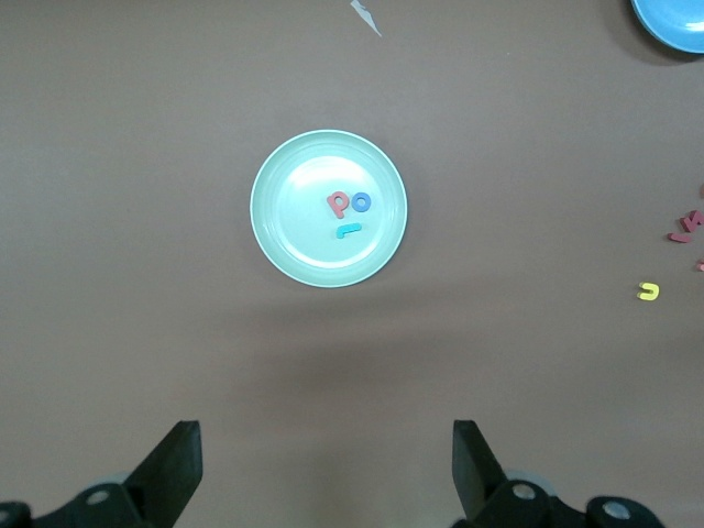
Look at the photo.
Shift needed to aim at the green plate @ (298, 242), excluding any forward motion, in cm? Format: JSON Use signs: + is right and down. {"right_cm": -6.5, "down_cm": -6.2}
